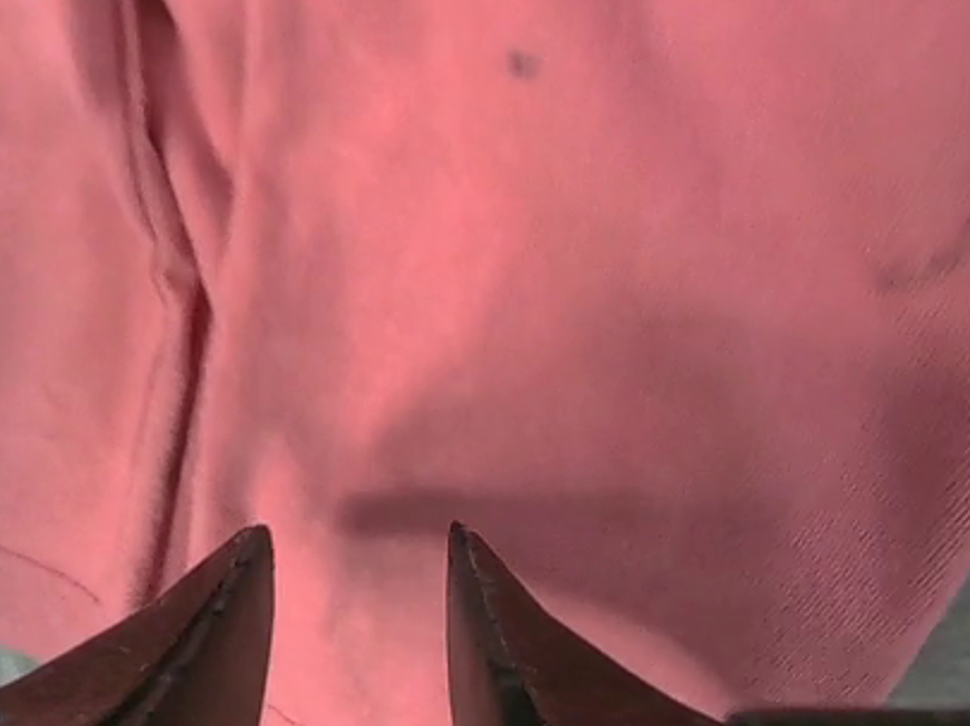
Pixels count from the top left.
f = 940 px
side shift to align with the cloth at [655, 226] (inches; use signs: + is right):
1.5
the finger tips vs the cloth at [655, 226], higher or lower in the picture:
lower
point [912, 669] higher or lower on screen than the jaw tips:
lower
